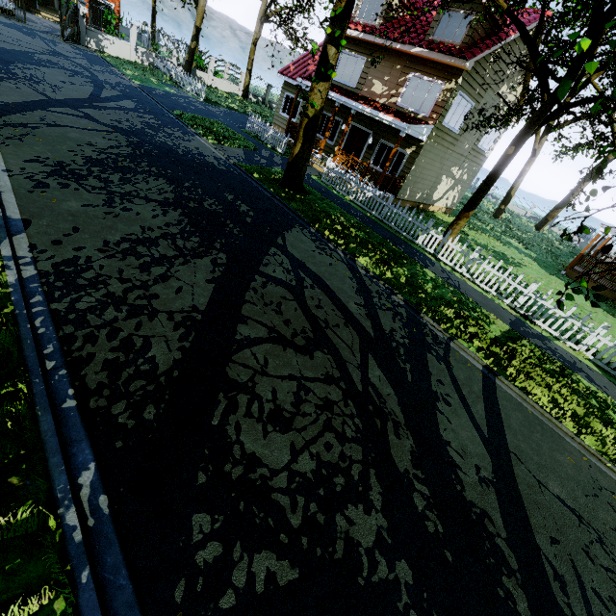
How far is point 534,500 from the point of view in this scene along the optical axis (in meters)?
4.22

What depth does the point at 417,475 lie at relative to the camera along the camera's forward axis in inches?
151

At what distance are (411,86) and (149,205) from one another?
47.1ft

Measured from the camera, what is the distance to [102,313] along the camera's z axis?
4051mm

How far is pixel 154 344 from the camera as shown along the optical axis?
156 inches

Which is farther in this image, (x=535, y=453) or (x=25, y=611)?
(x=535, y=453)

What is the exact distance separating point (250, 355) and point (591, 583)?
485cm

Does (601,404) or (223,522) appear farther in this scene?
(601,404)

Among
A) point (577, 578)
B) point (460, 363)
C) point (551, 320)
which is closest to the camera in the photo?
point (577, 578)

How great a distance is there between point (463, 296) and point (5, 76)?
54.5 ft

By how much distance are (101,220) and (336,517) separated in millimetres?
6132

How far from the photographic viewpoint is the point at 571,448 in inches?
217

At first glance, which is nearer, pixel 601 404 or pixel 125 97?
pixel 601 404

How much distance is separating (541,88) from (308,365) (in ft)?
39.9

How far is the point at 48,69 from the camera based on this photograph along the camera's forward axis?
13203 millimetres

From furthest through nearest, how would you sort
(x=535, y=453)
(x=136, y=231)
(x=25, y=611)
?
(x=136, y=231) > (x=535, y=453) > (x=25, y=611)

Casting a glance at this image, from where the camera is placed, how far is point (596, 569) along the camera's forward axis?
146 inches

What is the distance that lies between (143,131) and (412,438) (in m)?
13.0

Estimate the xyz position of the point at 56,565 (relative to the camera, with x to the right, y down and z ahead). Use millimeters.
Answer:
(-1762, 1802, 2156)

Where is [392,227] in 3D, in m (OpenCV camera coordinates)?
(3.45, -3.29, 12.62)

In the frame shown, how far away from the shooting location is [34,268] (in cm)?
426

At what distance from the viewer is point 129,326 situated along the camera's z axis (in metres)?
4.03

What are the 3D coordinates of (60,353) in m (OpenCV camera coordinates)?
(-2.76, 0.51, 3.42)
